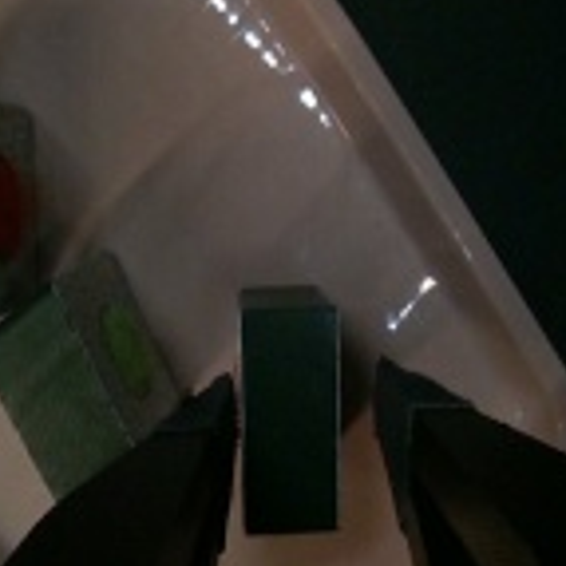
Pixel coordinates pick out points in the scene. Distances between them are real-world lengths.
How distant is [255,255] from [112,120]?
45 mm

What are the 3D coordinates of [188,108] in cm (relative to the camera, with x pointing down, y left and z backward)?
(-3.3, 2.4, -16.0)

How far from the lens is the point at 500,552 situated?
0.277ft

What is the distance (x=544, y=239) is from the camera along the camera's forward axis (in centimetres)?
16.6

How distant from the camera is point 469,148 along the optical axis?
0.538ft

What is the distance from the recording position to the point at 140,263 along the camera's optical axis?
163mm

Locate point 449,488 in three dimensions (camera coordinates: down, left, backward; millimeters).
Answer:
(26, -28, -103)

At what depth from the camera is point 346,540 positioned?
17.0cm

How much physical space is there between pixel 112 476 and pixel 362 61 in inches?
3.81

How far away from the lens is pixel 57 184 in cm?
16.1

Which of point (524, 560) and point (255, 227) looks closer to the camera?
point (524, 560)

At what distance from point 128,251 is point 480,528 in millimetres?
106

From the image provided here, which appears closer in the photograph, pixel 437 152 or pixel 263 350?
pixel 263 350

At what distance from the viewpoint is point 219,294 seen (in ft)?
0.538

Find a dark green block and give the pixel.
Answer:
(294, 465)

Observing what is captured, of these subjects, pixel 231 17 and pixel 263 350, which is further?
pixel 231 17

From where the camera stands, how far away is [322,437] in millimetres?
128

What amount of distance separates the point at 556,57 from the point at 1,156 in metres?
0.138
